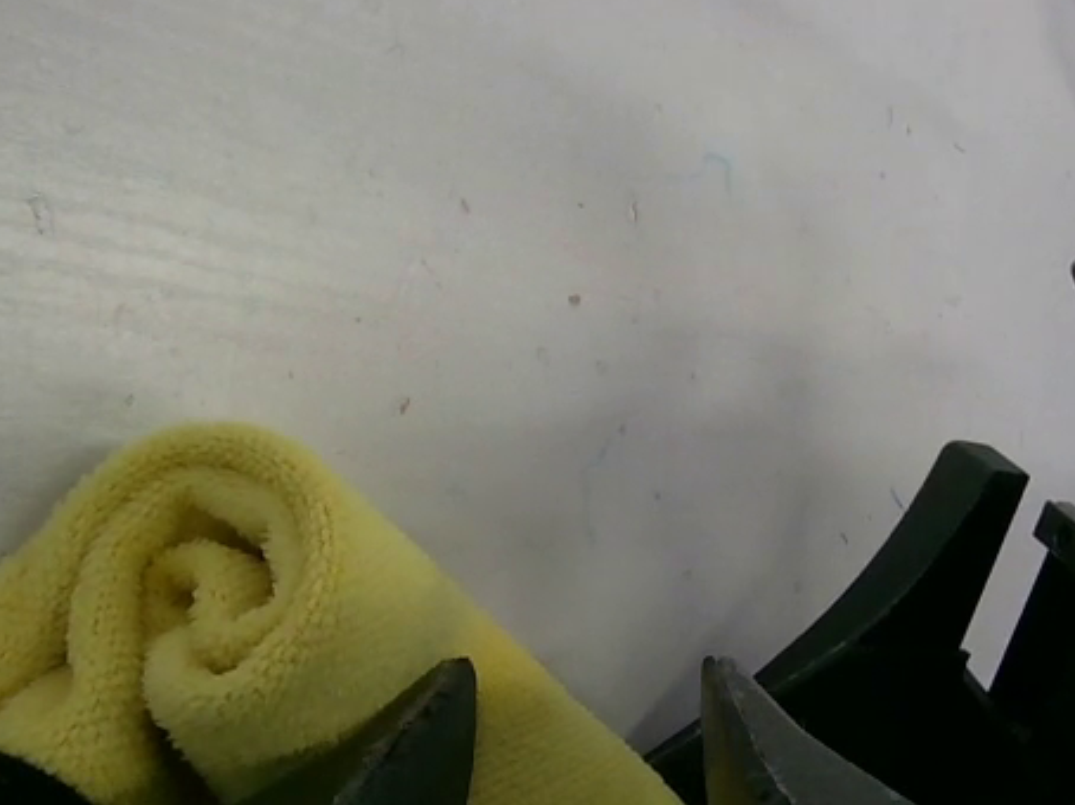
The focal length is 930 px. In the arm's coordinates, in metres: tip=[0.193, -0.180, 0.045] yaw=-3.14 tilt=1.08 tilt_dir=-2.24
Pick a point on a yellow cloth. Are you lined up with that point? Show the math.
Yellow cloth: pixel (211, 604)
Where the gripper would land if lowered straight down: (537, 659)
Error right in the picture ≈ -0.054 m
Error up in the picture ≈ 0.016 m
Picture right, in the arm's axes = (cos(yaw), sin(yaw)) = (cos(-3.14), sin(-3.14)) = (-1.000, -0.002)
Picture up, in the arm's axes = (-sin(yaw), cos(yaw)) = (0.002, -1.000)
Move = error right × picture right + error up × picture up = -0.054 × (-1.000, -0.002) + 0.016 × (0.002, -1.000) = (0.054, -0.016) m
Goal = tip + move = (0.193, -0.180) + (0.054, -0.016) = (0.247, -0.196) m
Distance to move = √(0.054² + (-0.016)²) = 0.056 m
Lined up (within 0.02 m)? 0.056 ≥ 0.02, so no
